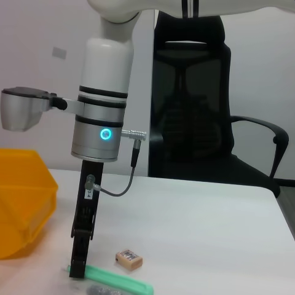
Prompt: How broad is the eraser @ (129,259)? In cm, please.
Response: 2.2 centimeters.

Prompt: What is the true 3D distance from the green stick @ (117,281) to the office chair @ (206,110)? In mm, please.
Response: 1494 millimeters.

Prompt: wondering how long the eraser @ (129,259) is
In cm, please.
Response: 3.5 centimeters.

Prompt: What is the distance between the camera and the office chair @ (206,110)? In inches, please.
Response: 73.9 inches.

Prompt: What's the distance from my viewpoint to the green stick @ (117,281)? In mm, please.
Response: 460 millimeters.

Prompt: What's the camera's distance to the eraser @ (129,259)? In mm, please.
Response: 497 millimeters.

